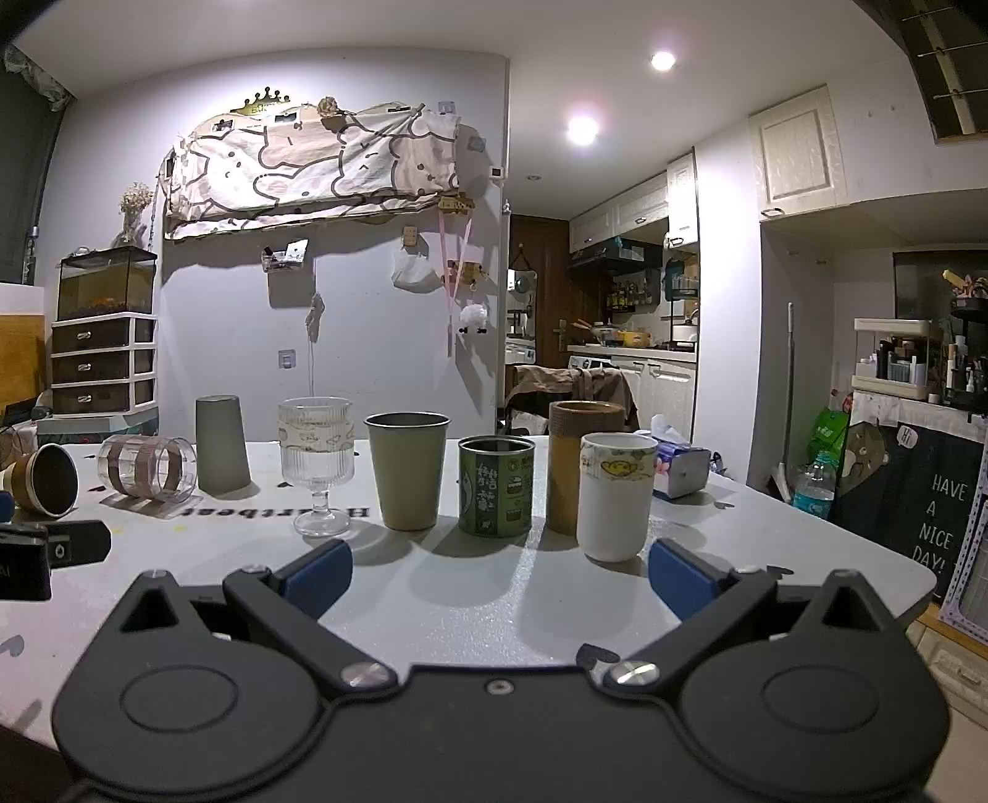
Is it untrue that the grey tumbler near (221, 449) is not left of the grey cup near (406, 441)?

yes

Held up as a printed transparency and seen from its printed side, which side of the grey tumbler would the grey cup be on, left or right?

right

